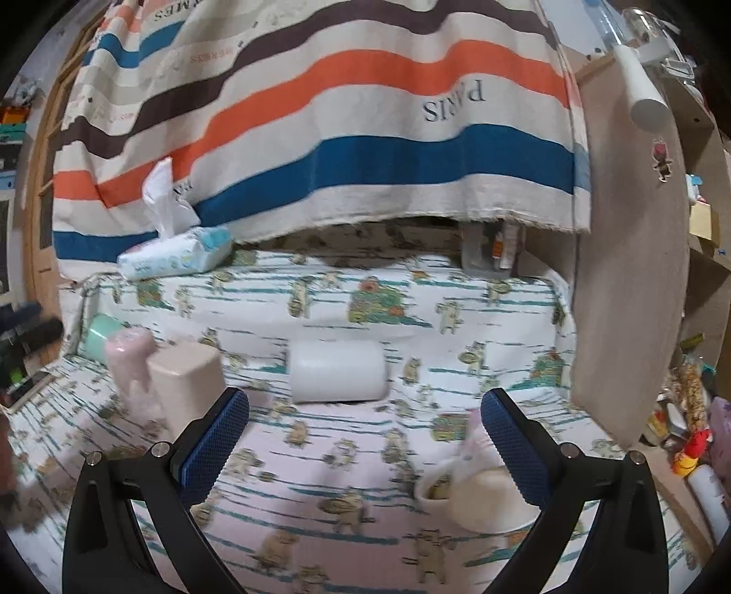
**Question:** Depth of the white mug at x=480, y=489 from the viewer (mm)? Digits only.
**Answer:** 141

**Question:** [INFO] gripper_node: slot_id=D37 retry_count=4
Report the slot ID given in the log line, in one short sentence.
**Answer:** The slot ID is D37.

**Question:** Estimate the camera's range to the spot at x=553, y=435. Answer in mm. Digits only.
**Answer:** 250

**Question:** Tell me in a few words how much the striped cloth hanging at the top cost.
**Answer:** Can't tell from the photo.

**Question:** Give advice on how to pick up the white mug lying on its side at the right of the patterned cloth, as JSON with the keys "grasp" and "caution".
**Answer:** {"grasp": "close the fingers gently around the body or the handle", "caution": "it may roll or chip, so move slowly and don't squeeze hard"}

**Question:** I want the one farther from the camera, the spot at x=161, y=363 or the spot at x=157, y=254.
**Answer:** spot at x=157, y=254

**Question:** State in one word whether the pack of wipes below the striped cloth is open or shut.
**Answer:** Open

